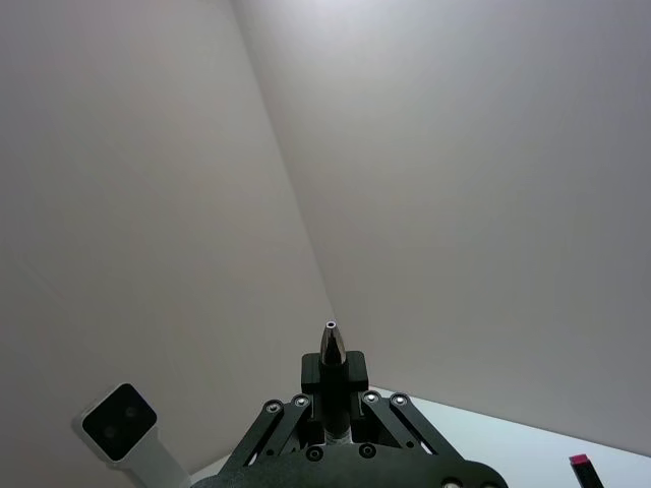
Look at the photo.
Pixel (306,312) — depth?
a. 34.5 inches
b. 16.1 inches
a.
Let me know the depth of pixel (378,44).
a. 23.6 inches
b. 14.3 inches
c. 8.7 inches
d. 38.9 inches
a.
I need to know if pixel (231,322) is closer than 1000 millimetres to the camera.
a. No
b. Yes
b.
